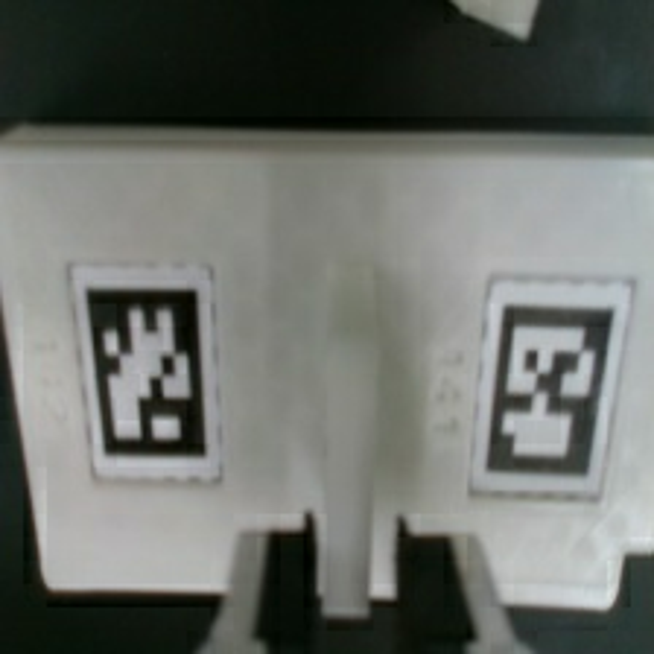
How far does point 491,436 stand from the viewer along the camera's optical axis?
89 millimetres

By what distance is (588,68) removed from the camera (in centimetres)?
8.5

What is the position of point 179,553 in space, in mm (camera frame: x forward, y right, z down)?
(95, -31, 27)

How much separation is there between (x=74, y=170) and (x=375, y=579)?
0.212ft

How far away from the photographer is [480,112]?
87 millimetres

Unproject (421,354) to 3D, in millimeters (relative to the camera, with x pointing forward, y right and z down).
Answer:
(85, 17, 3)

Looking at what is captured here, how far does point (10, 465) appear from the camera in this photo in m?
0.10

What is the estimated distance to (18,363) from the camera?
0.07 m

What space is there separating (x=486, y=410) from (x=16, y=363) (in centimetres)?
8.0

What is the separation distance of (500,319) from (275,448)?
4.4 centimetres

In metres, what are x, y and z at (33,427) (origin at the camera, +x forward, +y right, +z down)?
(0.077, -0.050, 0.010)

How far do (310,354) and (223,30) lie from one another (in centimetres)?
3.7

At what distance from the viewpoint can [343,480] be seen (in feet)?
0.20

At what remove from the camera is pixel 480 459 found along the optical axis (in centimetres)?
9.0

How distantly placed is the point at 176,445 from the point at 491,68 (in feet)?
0.23

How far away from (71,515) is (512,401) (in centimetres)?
8.7

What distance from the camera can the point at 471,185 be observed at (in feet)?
0.26

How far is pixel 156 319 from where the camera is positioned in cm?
8.4
